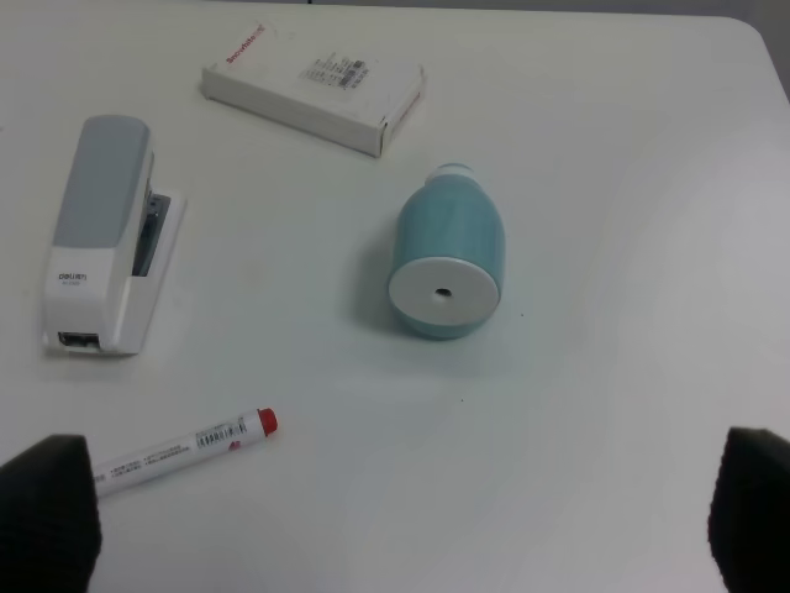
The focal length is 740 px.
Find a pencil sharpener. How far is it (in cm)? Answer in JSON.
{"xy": [447, 255], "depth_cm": 37.4}
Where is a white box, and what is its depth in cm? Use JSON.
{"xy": [316, 88], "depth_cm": 53.8}
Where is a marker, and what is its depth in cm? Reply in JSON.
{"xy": [187, 447], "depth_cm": 39.6}
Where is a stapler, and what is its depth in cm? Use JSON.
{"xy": [109, 236], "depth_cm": 40.3}
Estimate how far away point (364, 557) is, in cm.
37.3
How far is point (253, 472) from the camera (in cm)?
39.9
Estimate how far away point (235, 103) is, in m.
0.562
